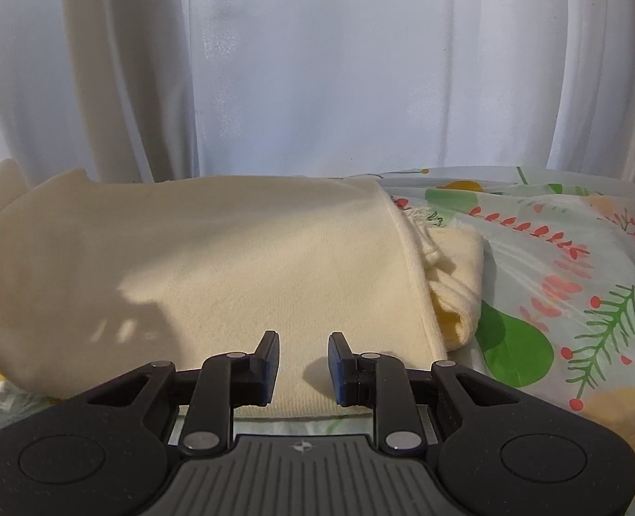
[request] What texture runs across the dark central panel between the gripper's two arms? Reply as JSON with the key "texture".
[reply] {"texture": "ridged"}
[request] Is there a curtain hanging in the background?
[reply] Yes, a pale one.
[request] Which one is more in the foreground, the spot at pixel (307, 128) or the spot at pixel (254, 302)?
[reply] spot at pixel (254, 302)
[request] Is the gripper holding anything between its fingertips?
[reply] No, the gap between the fingertips is empty.
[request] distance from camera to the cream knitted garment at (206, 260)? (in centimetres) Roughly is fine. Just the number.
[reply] 24
